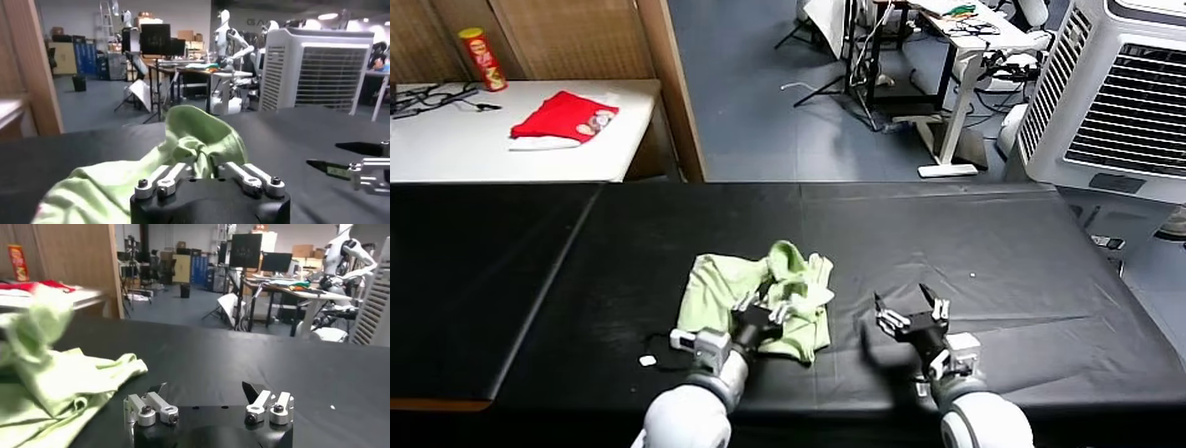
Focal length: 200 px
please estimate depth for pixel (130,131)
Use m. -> 0.5 m.
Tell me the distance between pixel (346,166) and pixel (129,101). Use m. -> 3.8 m.
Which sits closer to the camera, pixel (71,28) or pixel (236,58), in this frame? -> Pixel (236,58).
